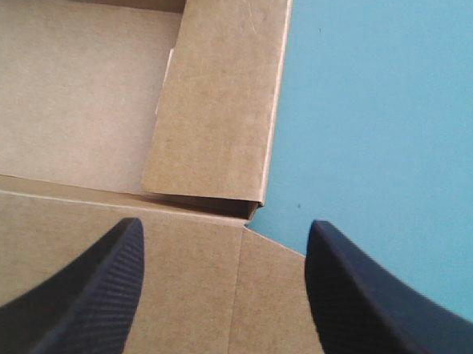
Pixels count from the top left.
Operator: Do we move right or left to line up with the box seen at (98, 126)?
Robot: left
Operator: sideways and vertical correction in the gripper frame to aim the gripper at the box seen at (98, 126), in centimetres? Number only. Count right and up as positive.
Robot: [-11.0, -3.6]
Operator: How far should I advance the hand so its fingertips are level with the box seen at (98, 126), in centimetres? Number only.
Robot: 22.9
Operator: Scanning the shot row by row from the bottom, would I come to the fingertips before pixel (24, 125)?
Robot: yes
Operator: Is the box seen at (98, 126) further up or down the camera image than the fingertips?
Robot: up
